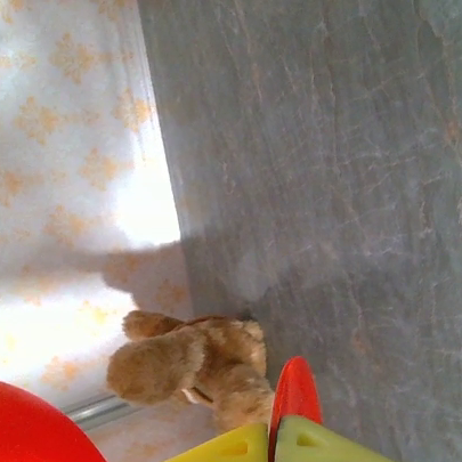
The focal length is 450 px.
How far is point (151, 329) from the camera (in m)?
0.538
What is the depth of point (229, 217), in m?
0.511
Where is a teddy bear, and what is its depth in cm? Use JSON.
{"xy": [207, 359], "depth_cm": 47.4}
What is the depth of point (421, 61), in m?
0.233
